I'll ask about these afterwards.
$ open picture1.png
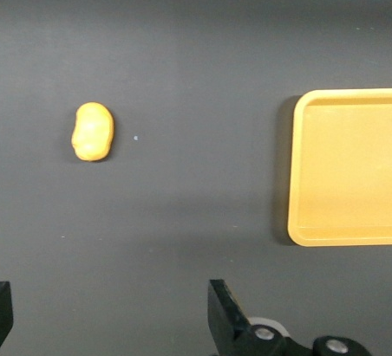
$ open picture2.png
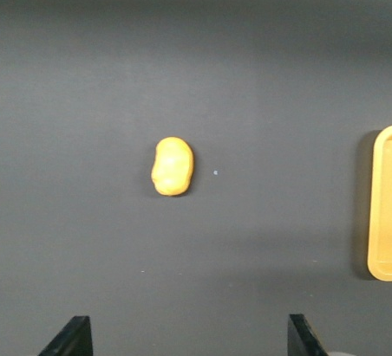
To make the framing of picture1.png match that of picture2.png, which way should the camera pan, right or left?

left

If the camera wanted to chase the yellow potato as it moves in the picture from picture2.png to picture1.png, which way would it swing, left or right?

left

